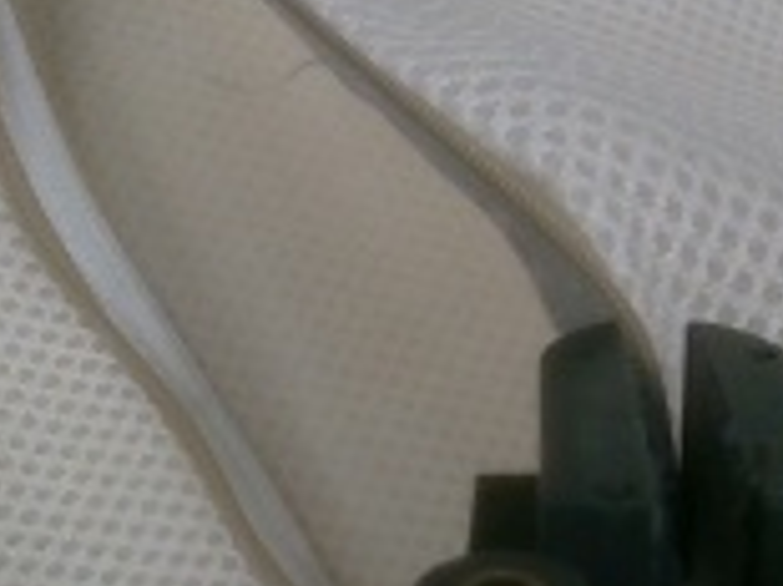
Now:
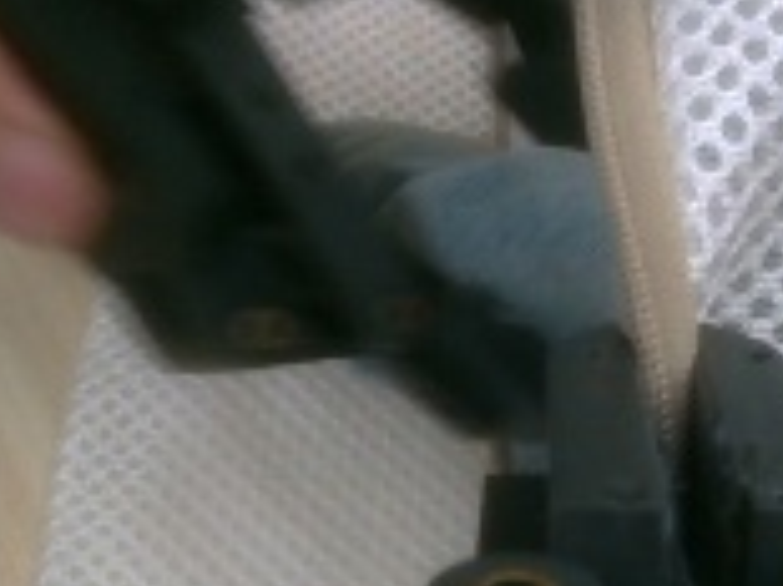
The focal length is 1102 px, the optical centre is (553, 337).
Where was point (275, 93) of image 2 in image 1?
moved
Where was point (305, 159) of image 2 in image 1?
moved
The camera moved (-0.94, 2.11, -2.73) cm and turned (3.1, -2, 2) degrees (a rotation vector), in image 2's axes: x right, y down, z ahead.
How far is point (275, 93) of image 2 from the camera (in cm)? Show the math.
Match in image 1: it moved, so can't triangulate
Estimated depth ≈ 13.3 cm
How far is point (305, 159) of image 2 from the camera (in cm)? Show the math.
Match in image 1: it moved, so can't triangulate
Estimated depth ≈ 13.6 cm
